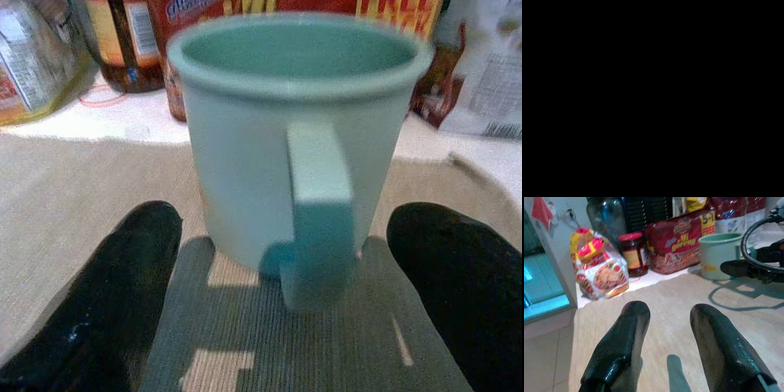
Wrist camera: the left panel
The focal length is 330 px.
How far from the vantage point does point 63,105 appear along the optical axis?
0.25 metres

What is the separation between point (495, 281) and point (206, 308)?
3.41 inches

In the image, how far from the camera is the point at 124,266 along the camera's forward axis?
0.07 metres

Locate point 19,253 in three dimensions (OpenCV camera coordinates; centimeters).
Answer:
(-10.0, 2.5, 13.6)

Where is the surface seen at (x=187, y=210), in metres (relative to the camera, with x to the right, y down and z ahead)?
(-0.035, 0.009, 0.156)

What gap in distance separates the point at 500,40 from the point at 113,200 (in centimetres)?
21.2

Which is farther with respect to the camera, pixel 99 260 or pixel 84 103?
pixel 84 103

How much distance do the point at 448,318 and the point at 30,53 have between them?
0.873ft

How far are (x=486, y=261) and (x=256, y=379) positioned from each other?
0.07 metres

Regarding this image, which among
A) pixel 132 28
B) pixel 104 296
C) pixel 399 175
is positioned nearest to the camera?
pixel 104 296

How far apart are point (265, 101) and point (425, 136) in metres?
0.17

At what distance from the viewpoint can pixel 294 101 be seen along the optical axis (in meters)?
0.08

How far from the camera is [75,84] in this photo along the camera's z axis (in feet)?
0.89

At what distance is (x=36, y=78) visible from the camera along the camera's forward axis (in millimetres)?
225

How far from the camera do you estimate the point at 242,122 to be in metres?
0.09

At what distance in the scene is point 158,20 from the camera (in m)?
0.19

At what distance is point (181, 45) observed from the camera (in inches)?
4.10

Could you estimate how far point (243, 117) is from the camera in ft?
0.28

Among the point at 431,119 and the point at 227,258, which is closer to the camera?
the point at 227,258

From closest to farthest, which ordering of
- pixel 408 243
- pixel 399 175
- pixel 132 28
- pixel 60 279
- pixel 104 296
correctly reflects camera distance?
pixel 104 296 < pixel 408 243 < pixel 60 279 < pixel 399 175 < pixel 132 28

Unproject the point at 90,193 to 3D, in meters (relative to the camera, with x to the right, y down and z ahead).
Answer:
(-0.086, 0.001, 0.166)

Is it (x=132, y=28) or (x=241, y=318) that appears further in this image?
(x=132, y=28)
